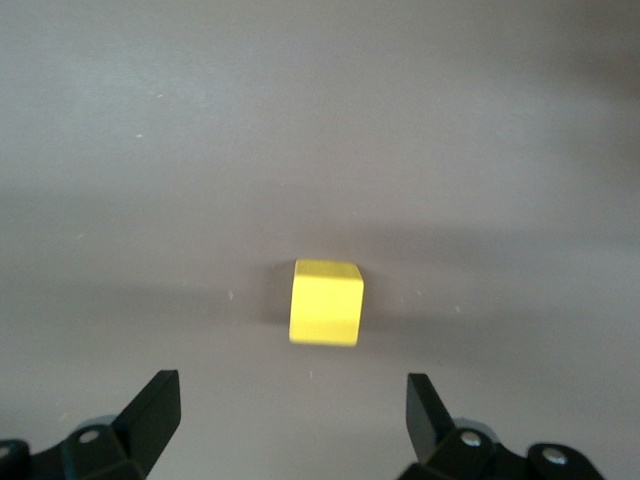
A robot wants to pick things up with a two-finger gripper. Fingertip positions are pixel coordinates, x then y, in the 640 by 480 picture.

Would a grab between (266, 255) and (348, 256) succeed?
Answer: No

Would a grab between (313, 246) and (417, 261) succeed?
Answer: No

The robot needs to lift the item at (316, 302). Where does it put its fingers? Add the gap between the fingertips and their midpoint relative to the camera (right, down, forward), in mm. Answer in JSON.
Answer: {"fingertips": [[279, 293], [370, 299]], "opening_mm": 72, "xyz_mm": [2, 43, 305]}

